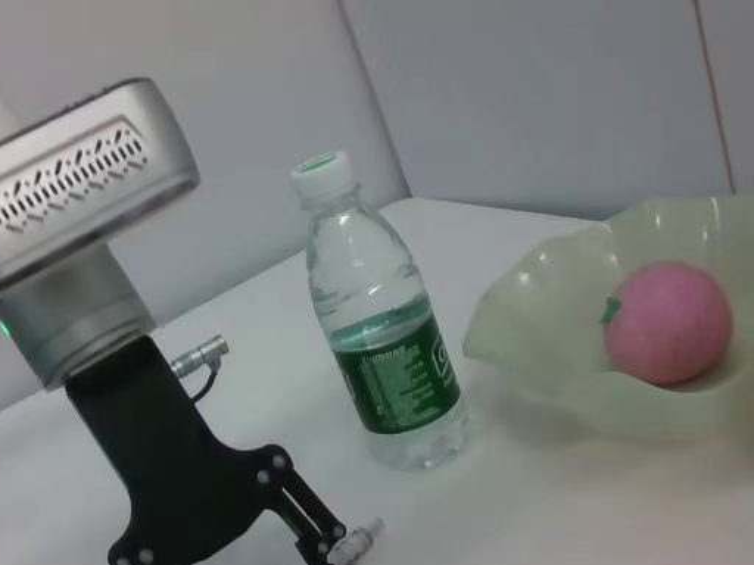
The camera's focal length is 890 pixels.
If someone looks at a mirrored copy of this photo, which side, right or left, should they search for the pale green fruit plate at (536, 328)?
left

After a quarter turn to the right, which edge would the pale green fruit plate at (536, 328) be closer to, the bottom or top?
bottom

